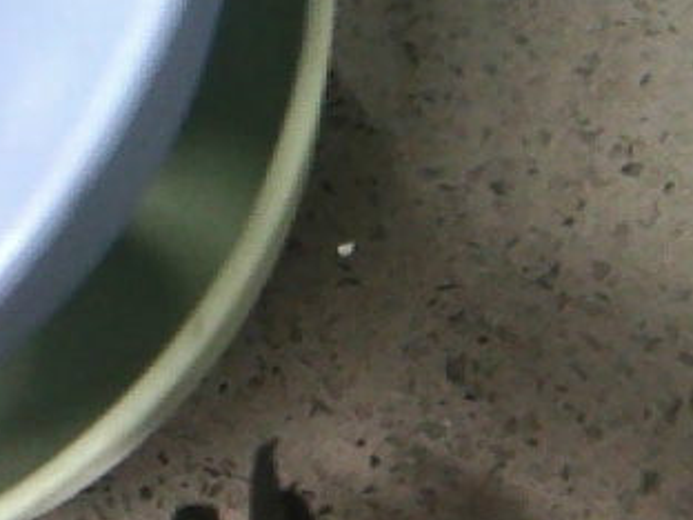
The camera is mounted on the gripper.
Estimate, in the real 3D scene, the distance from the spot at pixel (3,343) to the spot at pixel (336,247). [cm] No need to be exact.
About 8 centimetres.
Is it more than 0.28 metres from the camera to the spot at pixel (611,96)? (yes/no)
No.
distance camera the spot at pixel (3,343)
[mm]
About 97 millimetres.
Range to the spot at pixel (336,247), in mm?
About 168 millimetres.
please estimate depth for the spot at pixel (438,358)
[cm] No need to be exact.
About 16 centimetres.
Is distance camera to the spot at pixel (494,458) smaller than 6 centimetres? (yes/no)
No.
